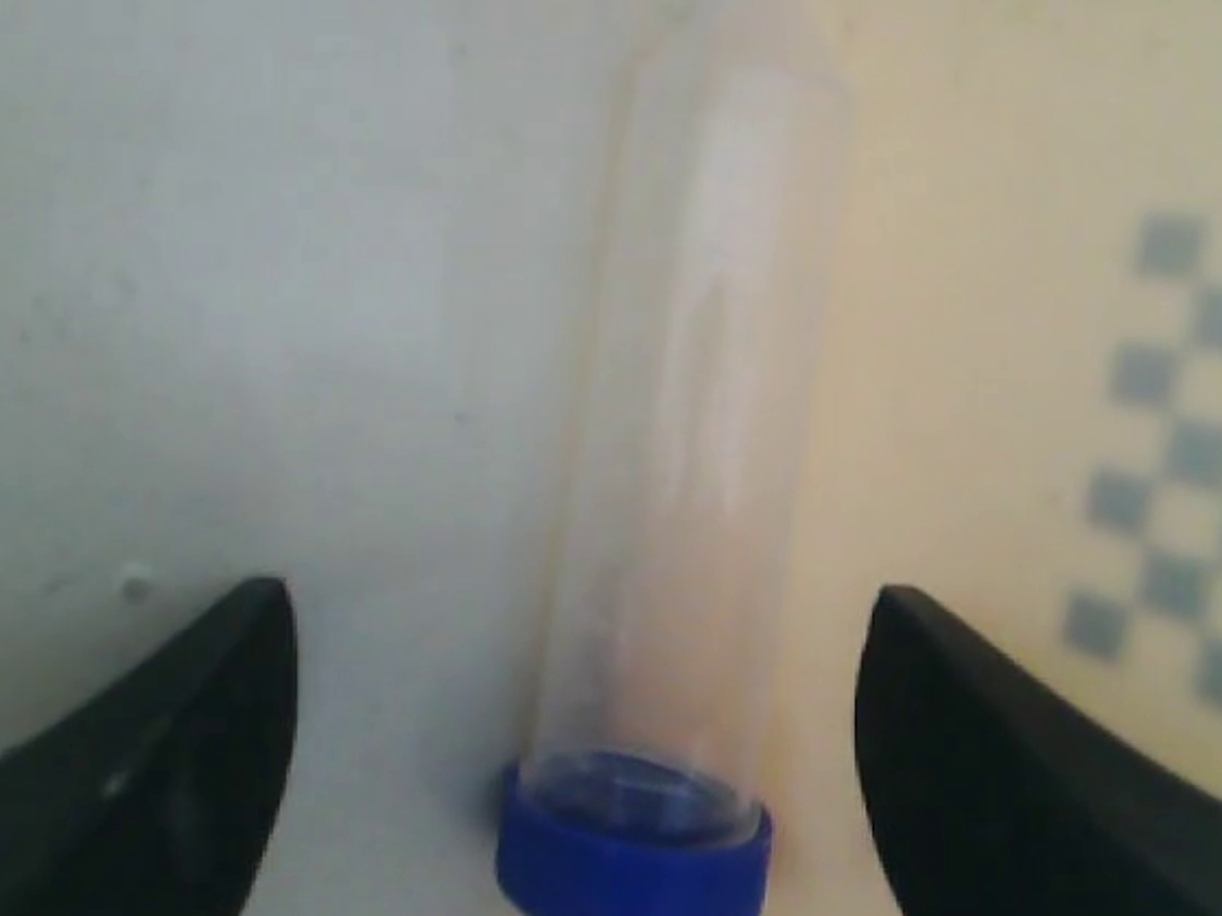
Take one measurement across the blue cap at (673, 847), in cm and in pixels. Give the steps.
Real size ≈ 3.1 cm
Opposite edges: (497, 847), (770, 847)
Size in pixels = 770 − 497 = 273 px
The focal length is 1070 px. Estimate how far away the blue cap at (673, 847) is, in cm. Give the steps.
Depth = focal length × real size ÷ size in pixels = 1070 × 3.1 ÷ 273 = 12.2 cm
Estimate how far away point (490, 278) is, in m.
0.127
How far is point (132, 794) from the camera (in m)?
0.078
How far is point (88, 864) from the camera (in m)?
0.071
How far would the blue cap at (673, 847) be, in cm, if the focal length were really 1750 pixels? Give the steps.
Depth = focal length × real size ÷ size in pixels = 1750 × 3.1 ÷ 273 = 19.9 cm
